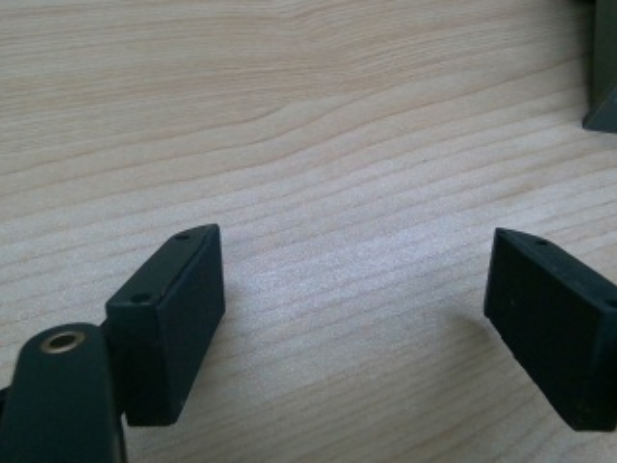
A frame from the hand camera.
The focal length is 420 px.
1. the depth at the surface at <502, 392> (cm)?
10.2
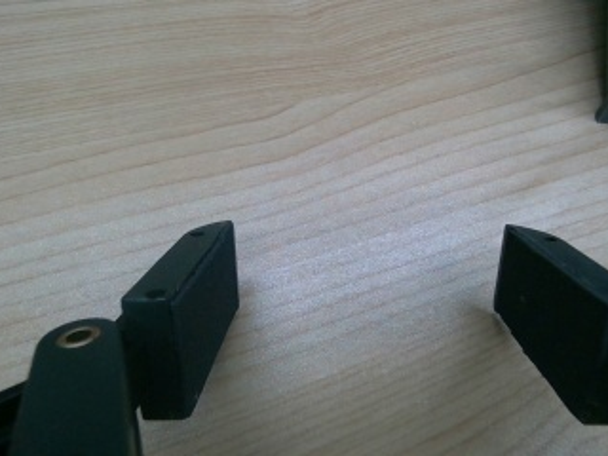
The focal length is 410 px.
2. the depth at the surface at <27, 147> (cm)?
13.7
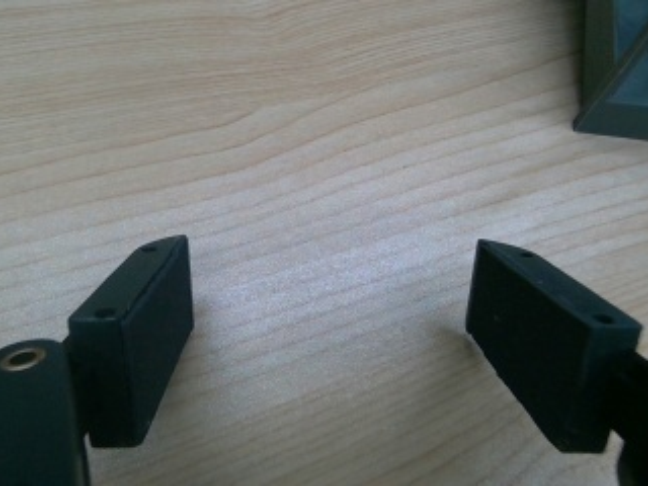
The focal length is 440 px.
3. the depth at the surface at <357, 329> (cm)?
11.2
